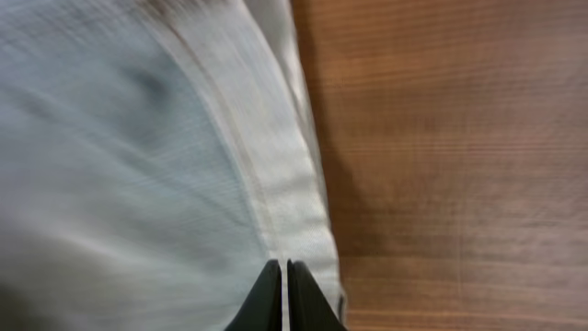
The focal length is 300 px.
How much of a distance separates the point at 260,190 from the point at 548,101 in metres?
0.122

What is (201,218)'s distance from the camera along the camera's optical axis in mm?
145

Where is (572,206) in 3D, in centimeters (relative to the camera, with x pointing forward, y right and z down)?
(12.9, 12.1, 1.8)

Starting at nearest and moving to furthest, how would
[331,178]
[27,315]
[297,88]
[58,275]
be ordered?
[297,88] < [331,178] < [58,275] < [27,315]

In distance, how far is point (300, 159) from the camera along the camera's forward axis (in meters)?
0.127

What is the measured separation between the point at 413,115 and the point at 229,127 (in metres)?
0.078

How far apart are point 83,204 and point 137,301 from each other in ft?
0.212

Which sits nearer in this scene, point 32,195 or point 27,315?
point 32,195

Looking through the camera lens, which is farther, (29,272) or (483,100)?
(29,272)

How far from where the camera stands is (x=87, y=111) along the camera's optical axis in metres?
0.136

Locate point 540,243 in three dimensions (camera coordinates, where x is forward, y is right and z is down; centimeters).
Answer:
(13.7, 11.3, 3.6)

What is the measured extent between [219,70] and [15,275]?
0.612 feet

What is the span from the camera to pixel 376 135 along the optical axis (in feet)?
0.432

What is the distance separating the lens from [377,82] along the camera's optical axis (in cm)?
12.5

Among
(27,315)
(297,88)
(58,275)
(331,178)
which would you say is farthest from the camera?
(27,315)

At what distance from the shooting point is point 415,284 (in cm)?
15.3

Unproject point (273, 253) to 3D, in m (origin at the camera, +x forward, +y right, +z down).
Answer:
(0.145, -0.010, 0.042)

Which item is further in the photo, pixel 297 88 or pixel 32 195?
pixel 32 195

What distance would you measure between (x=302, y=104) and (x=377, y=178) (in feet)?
0.161

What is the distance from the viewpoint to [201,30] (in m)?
0.116

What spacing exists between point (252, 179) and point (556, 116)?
126 mm

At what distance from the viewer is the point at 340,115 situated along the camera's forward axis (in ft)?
0.430

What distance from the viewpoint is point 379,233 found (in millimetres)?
147
